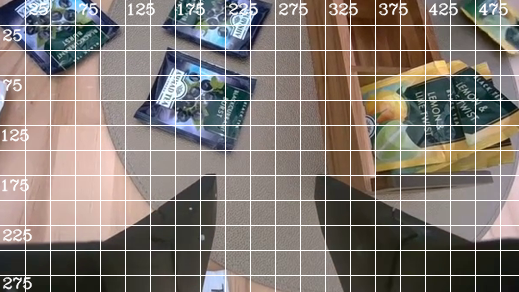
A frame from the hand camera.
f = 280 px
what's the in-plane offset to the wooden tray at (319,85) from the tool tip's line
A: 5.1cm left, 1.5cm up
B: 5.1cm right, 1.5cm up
B: 5.1cm right, 1.5cm up
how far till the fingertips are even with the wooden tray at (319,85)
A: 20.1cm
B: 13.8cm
B: 13.8cm
